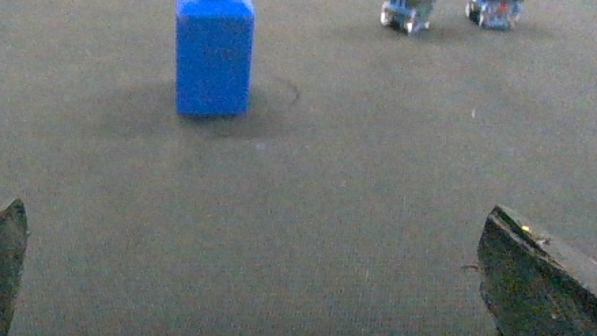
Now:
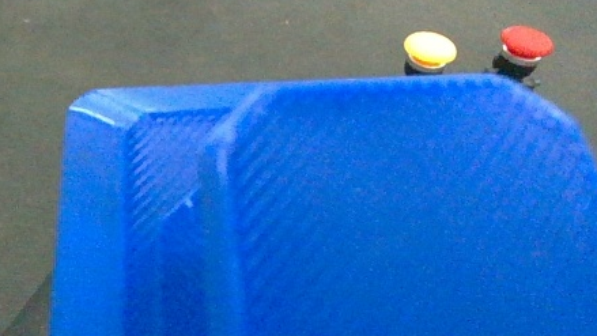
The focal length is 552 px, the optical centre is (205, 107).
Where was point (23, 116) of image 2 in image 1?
[22, 24]
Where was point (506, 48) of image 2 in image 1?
out of view
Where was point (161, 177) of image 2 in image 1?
out of view
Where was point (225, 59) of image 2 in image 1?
out of view
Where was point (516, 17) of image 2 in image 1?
out of view
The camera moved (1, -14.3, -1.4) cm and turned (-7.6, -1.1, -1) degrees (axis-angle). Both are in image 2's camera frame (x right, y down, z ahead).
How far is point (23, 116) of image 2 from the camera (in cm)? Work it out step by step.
In image 1: (22, 24)
Lens distortion: small
With the camera's turn undone = (22, 24) rotated by (7.6, 1.1, 1) degrees = (31, -55)
Shift in y = -55 - 116 = -171 px
Pixels from centre = -55 - 107 = -162 px
Depth = (focal length * move down - pixels from centre * move ahead) / shift = (552 * (-14.3) - (-162) * (-1.4)) / (-171) = (-7893.6 - 226.8) / (-171) = -8120.4 / (-171) = 47.5 cm
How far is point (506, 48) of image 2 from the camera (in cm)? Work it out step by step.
In image 1: out of view, so can't triangulate
Estimated depth ~ 44.7 cm
